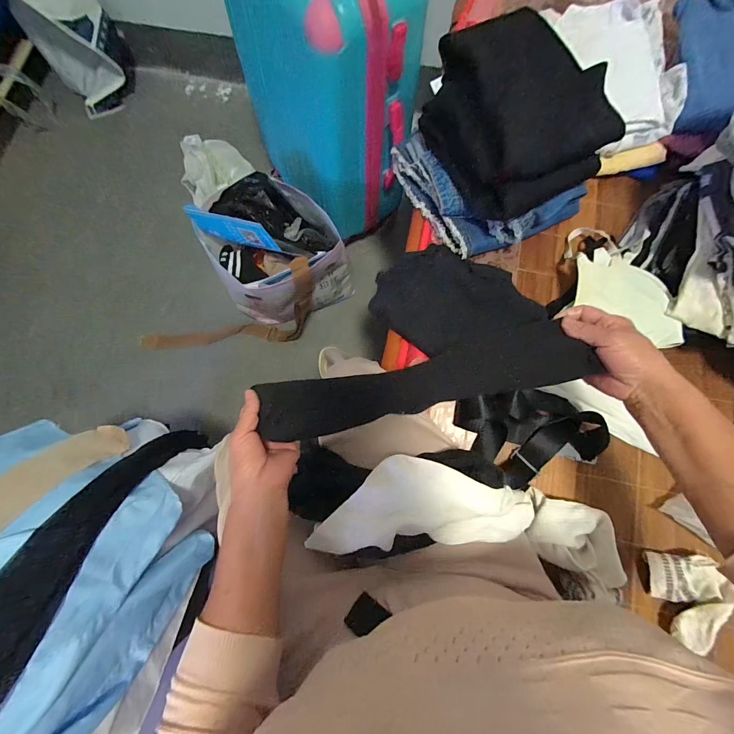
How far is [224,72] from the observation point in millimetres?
1205

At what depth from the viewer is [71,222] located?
49.74 inches

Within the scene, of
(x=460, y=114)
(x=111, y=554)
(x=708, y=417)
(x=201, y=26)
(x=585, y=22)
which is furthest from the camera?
(x=201, y=26)

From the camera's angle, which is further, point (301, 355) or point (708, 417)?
point (301, 355)

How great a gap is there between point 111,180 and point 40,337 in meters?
0.69

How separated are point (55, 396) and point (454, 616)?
4.187ft

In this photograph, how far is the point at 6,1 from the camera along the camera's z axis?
3.333ft

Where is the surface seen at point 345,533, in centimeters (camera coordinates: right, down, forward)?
(-2.3, 17.8, 36.3)

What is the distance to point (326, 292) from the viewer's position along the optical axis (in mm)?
975

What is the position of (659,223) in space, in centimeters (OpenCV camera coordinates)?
(48.1, -23.6, 55.8)

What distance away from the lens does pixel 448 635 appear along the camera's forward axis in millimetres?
244

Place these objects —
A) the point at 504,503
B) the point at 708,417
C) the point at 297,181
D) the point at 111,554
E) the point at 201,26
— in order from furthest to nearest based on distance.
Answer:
the point at 201,26
the point at 297,181
the point at 111,554
the point at 504,503
the point at 708,417

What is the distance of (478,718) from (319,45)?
81.5cm

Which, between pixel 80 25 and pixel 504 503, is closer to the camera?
pixel 504 503

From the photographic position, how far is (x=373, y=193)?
35.82 inches

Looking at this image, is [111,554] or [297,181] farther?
[297,181]

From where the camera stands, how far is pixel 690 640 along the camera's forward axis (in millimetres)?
429

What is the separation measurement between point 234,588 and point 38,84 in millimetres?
1703

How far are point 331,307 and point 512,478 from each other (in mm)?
731

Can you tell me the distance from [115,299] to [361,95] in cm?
126.6

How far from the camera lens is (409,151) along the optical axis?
60.3 centimetres

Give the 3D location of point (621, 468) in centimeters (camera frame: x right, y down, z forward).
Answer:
(38.4, 15.3, 51.3)

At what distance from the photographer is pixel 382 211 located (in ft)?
3.23
